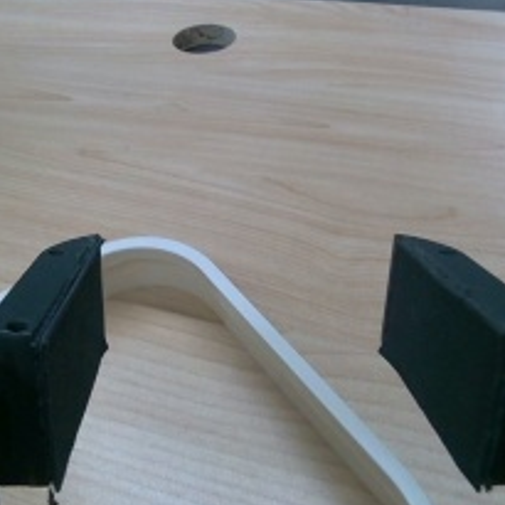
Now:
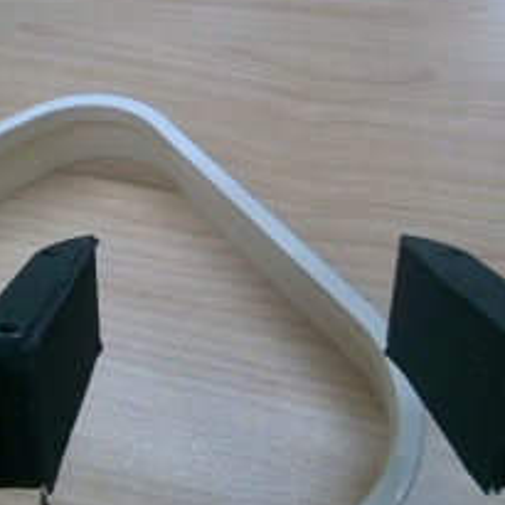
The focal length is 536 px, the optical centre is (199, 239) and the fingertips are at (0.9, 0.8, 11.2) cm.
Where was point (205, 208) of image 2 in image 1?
[243, 340]
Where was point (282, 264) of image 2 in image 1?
[306, 398]
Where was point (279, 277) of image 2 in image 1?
[309, 413]
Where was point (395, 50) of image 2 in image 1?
[421, 186]
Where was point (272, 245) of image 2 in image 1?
[293, 377]
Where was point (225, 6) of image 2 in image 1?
[263, 137]
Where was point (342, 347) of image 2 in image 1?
[375, 492]
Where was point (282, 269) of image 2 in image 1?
[307, 404]
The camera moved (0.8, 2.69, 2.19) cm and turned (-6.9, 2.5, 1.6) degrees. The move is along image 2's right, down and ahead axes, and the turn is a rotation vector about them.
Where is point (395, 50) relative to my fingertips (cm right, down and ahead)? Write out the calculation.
In image 1: (421, 186)
Lens distortion: small
Corrected for the turn = (421, 186) rotated by (6.9, -2.5, -1.6) degrees = (396, 115)
Disparity in y = 115 - 50 = 65 px
Pixels from centre = 115 - 239 = -124 px
Depth = (focal length * move down - pixels from centre * move ahead) / disparity = (536 * 2.69 - (-124) * 2.19) / 65 = (1441.84 - (-271.56)) / 65 = 1713.4 / 65 = 26.4 cm
Right of the camera ≈ 9.7 cm
Down from the camera ≈ -9.4 cm
Offset = (right, down, depth) - fingertips = (9.7, -9.4, 26.4) - (0.9, 0.8, 11.2) = (8.8, -10.2, 15.2) cm
Between the fingers? no
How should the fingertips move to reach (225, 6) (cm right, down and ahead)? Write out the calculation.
In image 1: (263, 137)
Lens distortion: small
Corrected for the turn = (263, 137) rotated by (6.9, -2.5, -1.6) degrees = (237, 67)
Disparity in y = 67 - 6 = 61 px
Pixels from centre = 67 - 239 = -172 px
Depth = (focal length * move down - pixels from centre * move ahead) / disparity = (536 * 2.69 - (-172) * 2.19) / 61 = (1441.84 - (-376.68)) / 61 = 1818.52 / 61 = 29.8 cm
Right of the camera ≈ 1.4 cm
Down from the camera ≈ -13.1 cm
Offset = (right, down, depth) - fingertips = (1.4, -13.1, 29.8) - (0.9, 0.8, 11.2) = (0.5, -13.9, 18.6) cm
Between the fingers? no
